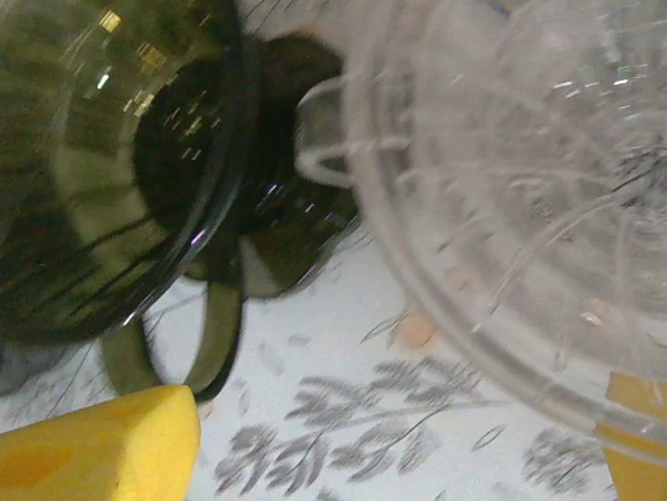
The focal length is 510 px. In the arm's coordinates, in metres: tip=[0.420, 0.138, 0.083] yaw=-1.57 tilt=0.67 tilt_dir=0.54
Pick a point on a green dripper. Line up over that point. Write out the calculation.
Green dripper: pixel (90, 122)
Going straight down, the gripper lands at: (478, 354)
Gap right in the picture ≈ -0.101 m
Gap up in the picture ≈ 0.070 m
Picture right, in the arm's axes = (cos(yaw), sin(yaw)) = (cos(-1.57), sin(-1.57)) = (0.001, -1.000)
Picture up, in the arm's axes = (-sin(yaw), cos(yaw)) = (1.000, 0.001)
Move = gap right × picture right + gap up × picture up = -0.101 × (0.001, -1.000) + 0.070 × (1.000, 0.001) = (0.070, 0.101) m
Goal = tip + move = (0.420, 0.138) + (0.070, 0.101) = (0.490, 0.239) m
Length of the move = √(0.070² + 0.101²) = 0.123 m
Already lined up (within 0.02 m)? 0.123 ≥ 0.02, so no
